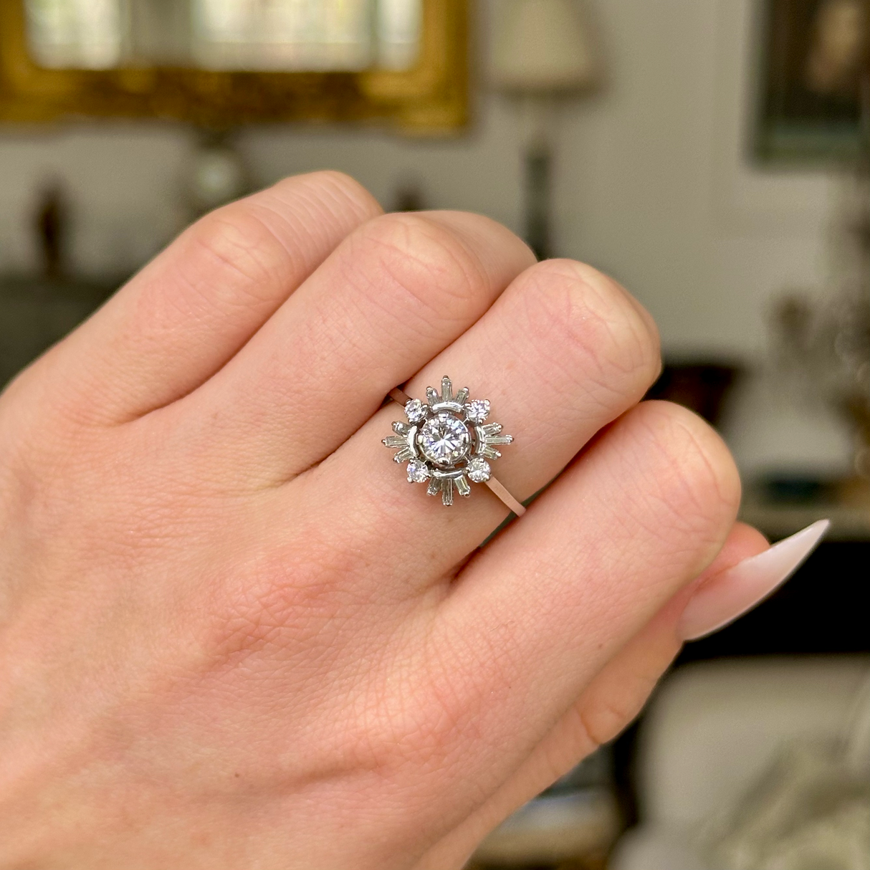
Question: What's the distance to the diamond ring seen at (450, 443) from the camera position? Reply in plain English.
Answer: Close to 146 mm.

